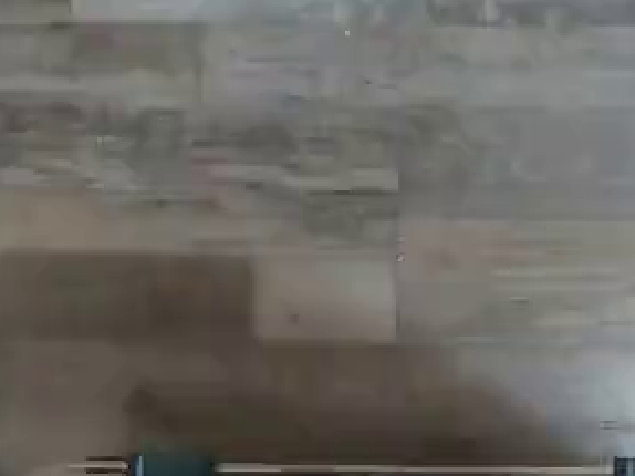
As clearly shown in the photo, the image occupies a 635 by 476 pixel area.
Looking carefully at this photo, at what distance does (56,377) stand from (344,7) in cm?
35.1

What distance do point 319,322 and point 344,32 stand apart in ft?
0.713

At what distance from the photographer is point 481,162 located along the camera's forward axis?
995mm

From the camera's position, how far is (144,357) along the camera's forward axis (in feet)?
3.276

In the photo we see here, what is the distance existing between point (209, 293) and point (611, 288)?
30.0 centimetres

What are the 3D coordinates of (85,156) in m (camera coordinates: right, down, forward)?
(-0.175, -0.061, 1.004)

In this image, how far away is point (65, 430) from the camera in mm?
999

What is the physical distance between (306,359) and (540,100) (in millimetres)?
260

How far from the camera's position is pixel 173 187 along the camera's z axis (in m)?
1.001

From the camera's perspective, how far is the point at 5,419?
1.002 m

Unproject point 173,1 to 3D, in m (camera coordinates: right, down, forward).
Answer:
(-0.108, -0.177, 1.006)

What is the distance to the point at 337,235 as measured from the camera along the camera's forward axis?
0.996m

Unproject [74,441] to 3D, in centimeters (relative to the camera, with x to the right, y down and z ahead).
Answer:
(-18.3, 15.3, 99.9)

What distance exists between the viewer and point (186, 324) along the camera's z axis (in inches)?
39.30

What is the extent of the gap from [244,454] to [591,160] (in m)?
0.340

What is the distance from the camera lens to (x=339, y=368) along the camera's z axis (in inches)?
39.13

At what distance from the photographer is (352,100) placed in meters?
0.999

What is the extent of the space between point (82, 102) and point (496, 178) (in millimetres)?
315
